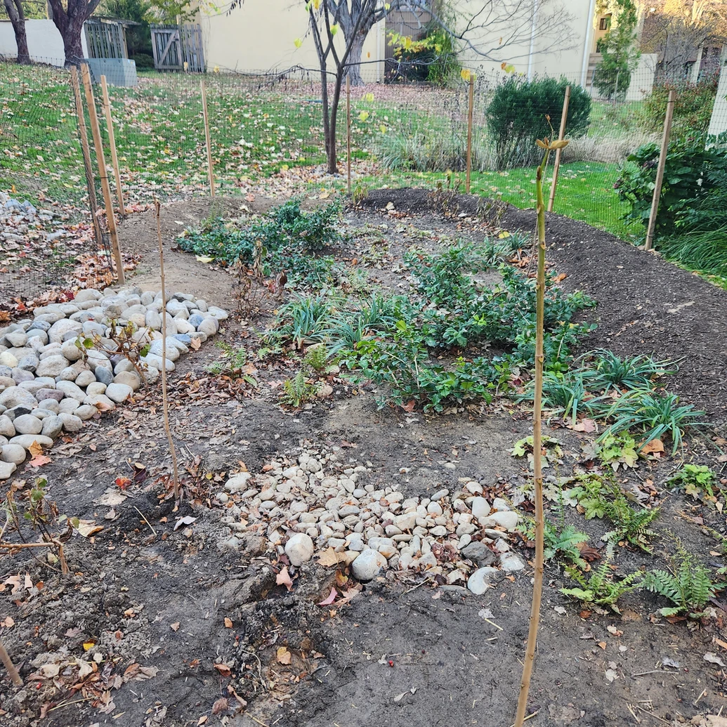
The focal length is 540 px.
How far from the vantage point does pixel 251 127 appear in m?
13.4

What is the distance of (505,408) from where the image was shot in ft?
12.2

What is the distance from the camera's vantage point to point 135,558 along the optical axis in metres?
2.50

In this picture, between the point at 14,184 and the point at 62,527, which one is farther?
the point at 14,184

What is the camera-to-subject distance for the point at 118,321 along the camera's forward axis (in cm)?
453

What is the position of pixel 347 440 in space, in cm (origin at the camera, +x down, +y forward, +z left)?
(48, 340, 10)

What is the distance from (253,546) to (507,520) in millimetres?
1261

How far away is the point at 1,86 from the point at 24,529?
558 inches

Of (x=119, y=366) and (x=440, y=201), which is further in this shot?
(x=440, y=201)

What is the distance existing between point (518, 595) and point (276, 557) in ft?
3.62

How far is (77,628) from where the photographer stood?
2.13m

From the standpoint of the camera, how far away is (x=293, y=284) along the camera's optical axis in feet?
19.5

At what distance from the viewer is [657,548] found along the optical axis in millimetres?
2584

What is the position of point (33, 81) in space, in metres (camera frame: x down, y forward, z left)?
(-7.13, 13.69, 8.36)

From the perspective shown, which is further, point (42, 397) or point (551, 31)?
point (551, 31)

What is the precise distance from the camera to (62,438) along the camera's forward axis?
3426 mm

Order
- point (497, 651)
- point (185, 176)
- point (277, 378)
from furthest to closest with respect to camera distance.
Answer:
1. point (185, 176)
2. point (277, 378)
3. point (497, 651)

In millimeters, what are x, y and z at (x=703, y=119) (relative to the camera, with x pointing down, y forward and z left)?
(-4362, 9680, -6085)

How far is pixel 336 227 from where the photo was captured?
793 centimetres

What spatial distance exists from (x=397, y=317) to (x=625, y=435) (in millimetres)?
2109

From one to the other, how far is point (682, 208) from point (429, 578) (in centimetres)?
555

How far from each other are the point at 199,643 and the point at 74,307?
3538 millimetres

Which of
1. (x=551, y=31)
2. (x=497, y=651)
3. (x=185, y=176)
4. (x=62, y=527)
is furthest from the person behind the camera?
(x=551, y=31)
